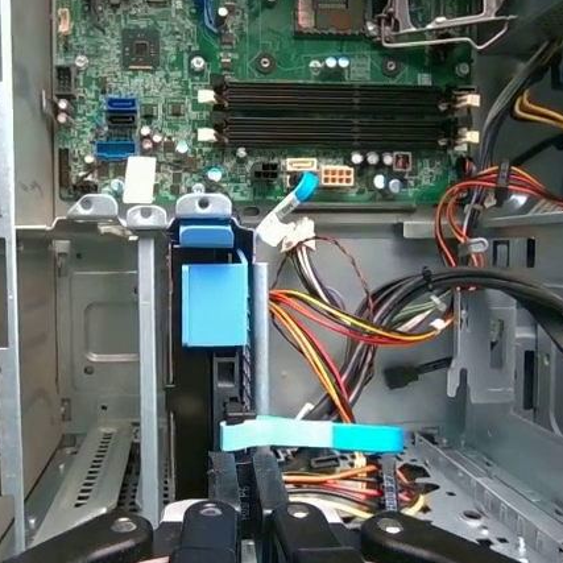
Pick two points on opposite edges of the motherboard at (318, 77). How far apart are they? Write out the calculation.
Physical span ≈ 24.3 cm
Opposite edges: (56, 77), (471, 77)
Span in pixels = 471 − 56 = 415 px
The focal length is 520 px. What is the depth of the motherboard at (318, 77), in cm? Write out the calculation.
Distance = focal length × physical span / span in pixels = 520 × 24.3 / 415 = 30.4 cm
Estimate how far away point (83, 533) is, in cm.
10.2
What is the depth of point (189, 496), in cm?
17.1
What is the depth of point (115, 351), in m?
0.319
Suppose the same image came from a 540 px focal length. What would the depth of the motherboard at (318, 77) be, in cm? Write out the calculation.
Distance = focal length × physical span / span in pixels = 540 × 24.3 / 415 = 31.6 cm
